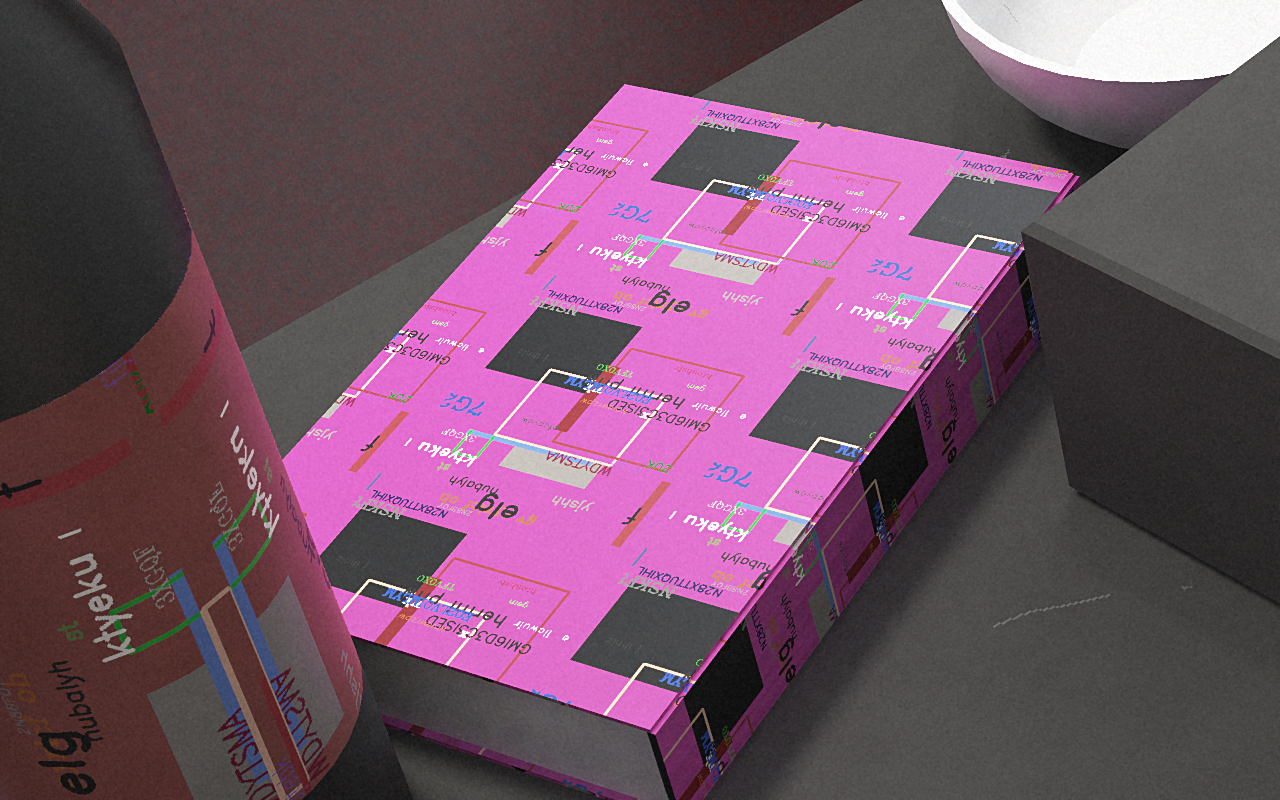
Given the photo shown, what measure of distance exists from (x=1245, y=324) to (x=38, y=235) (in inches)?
8.89

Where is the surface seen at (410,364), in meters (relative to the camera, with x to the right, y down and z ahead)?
(-0.051, -0.008, 0.750)

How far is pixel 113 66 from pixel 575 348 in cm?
19.8

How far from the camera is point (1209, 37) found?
2.678ft

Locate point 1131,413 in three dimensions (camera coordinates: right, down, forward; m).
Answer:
(0.098, 0.003, 0.675)

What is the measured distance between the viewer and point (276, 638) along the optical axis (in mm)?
619

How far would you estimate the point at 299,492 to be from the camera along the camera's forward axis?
725 mm

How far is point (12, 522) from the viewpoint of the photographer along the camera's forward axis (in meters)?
0.575

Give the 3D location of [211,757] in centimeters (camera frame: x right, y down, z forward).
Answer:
(-7.8, 6.5, 61.8)

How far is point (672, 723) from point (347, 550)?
92 mm

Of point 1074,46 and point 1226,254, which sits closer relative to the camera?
point 1226,254

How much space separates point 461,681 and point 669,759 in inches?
1.97

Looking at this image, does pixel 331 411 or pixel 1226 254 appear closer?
pixel 1226 254

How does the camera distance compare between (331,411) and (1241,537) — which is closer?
(1241,537)

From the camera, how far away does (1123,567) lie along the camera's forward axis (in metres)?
0.692

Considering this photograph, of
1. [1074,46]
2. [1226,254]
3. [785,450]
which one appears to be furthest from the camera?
[1074,46]

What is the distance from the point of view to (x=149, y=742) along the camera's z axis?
61.1 centimetres

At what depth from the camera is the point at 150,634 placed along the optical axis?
1.960ft

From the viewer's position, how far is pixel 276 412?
79.3 cm

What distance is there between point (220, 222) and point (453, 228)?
0.177 metres

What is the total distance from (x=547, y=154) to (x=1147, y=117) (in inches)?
61.49

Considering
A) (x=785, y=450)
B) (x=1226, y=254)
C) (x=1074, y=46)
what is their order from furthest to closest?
(x=1074, y=46) > (x=785, y=450) > (x=1226, y=254)

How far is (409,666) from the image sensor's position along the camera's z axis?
0.687 metres
